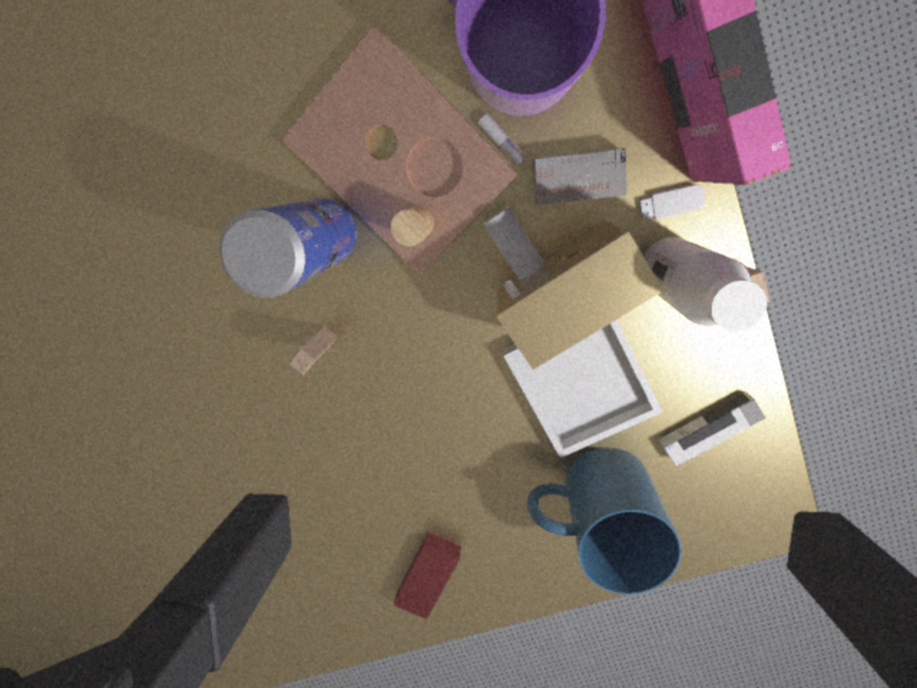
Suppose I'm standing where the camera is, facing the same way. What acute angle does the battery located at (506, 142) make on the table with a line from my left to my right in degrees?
Approx. 45 deg.
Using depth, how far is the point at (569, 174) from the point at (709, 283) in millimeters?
Approx. 136 mm.
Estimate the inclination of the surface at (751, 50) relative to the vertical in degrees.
Approx. 90 deg.
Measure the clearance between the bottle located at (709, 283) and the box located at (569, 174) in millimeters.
Approx. 48 mm.
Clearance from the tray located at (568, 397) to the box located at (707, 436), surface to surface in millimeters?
Approx. 31 mm.
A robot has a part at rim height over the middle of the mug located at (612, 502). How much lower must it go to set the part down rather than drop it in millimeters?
Approx. 94 mm.
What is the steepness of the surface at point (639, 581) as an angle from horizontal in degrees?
Approx. 90 deg.
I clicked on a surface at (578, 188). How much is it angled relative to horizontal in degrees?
Approx. 0 deg.
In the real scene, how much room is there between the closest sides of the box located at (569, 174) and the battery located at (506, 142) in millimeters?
Approx. 5 mm.
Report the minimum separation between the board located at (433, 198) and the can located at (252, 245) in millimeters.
Approx. 6 mm.
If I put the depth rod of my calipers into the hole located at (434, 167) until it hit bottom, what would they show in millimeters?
Approx. 10 mm.
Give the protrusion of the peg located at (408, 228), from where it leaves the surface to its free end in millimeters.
Approx. 43 mm.
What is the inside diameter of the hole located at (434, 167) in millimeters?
Approx. 43 mm.
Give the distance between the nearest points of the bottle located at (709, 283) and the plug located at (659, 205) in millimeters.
Approx. 17 mm.
